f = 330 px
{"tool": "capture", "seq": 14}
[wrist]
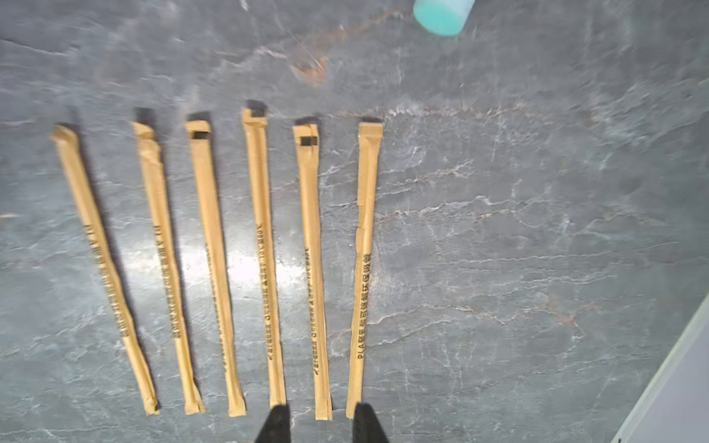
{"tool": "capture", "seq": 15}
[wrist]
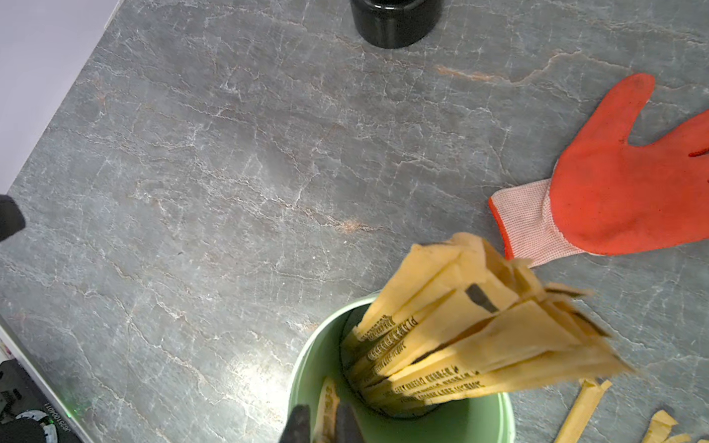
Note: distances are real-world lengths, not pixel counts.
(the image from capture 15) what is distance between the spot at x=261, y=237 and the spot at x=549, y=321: roughly 28.4 centimeters
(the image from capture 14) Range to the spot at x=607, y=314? roughly 27.6 centimeters
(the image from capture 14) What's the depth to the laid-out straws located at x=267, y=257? roughly 22.7 centimeters
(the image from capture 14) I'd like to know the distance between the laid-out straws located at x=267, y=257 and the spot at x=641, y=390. roughly 33.5 centimeters
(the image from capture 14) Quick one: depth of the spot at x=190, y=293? roughly 23.4 centimeters
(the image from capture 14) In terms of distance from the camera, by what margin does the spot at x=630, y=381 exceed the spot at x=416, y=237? roughly 7.1 centimeters
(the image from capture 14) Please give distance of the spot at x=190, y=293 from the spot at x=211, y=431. roughly 14.5 centimeters
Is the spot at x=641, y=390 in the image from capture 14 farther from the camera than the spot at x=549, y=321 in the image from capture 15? yes
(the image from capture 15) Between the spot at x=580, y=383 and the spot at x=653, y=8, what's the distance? roughly 30.2 centimeters
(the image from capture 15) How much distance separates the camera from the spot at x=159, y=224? roughly 35.8 centimeters
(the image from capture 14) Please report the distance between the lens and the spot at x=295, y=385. roughly 27.7 centimeters
